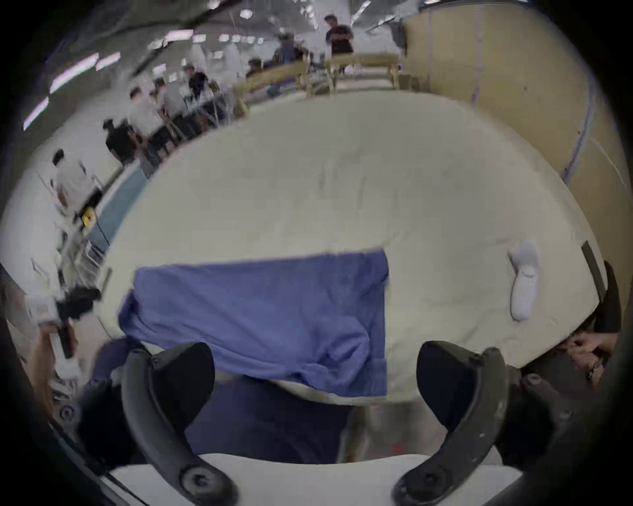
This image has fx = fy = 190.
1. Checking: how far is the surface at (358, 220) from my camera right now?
282 millimetres
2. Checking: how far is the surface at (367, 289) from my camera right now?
224 millimetres
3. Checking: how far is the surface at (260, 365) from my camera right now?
193 millimetres
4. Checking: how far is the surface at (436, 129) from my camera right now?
395 millimetres
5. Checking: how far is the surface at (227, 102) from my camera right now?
1456 millimetres
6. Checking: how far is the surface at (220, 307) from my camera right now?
246 millimetres
